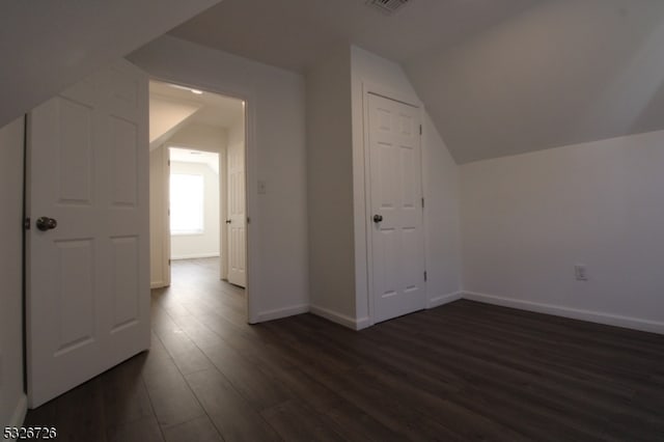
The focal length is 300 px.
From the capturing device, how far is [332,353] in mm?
2016

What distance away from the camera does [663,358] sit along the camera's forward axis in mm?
1803

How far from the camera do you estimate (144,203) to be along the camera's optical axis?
2.09 m

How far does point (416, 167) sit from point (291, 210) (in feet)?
4.28

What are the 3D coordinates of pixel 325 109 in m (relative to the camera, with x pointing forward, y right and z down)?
(2.81, -0.06, -1.03)

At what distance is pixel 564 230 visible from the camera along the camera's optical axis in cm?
266

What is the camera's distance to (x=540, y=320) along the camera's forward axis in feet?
8.52

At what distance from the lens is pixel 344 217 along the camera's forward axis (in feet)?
8.51

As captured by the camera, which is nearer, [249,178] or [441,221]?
[249,178]

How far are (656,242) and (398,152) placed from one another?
2023mm

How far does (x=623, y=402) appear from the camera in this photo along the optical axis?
139 centimetres

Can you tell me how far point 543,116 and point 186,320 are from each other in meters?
3.60

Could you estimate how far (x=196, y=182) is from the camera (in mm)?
8656

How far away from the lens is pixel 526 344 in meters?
2.08

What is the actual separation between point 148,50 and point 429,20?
2087 mm

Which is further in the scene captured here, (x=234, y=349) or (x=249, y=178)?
(x=249, y=178)

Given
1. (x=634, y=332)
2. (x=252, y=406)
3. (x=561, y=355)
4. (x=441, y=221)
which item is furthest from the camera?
(x=441, y=221)

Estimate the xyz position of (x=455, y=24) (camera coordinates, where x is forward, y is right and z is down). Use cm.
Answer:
(231, 94, -149)

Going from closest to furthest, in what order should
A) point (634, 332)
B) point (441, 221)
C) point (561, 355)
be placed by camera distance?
1. point (561, 355)
2. point (634, 332)
3. point (441, 221)

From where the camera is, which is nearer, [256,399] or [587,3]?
[256,399]

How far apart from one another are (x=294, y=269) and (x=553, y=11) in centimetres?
278

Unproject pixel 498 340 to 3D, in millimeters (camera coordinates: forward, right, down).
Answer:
(2164, 1182, 851)

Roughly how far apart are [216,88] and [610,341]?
3.49 metres
